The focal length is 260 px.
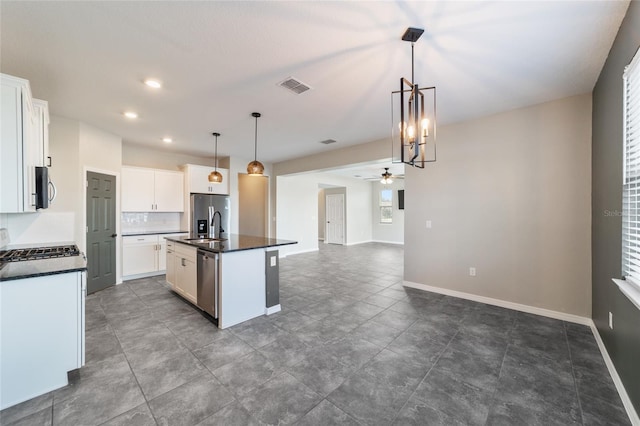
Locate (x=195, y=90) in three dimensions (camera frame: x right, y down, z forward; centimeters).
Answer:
(-144, -142, 300)

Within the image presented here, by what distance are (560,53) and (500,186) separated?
177cm

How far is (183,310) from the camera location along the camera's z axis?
11.6ft

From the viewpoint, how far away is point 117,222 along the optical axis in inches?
186

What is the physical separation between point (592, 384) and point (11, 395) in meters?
4.25

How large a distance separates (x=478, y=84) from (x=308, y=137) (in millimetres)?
2827

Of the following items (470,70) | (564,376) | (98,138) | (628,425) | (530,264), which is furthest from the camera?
(98,138)

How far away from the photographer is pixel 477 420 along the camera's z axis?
1.67 meters

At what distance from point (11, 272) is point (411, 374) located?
3.11 m

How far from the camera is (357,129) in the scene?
4.40 m

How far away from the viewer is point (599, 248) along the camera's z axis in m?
2.72

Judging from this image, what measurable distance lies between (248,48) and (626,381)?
3840 millimetres

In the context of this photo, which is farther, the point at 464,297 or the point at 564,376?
the point at 464,297

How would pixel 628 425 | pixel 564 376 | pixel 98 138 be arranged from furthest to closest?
pixel 98 138 > pixel 564 376 > pixel 628 425

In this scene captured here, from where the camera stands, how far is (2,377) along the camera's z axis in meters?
1.76

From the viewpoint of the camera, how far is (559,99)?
323 centimetres

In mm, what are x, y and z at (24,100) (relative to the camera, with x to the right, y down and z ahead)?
(-2328, -886, 2043)

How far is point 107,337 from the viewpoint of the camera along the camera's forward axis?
9.05 feet

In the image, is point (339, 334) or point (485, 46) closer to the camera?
point (485, 46)

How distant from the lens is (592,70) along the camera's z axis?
2.58 metres

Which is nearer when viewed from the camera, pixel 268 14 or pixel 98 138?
pixel 268 14

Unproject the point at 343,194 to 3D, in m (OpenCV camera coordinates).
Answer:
(0.93, -0.73, 10.25)

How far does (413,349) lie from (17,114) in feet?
12.8
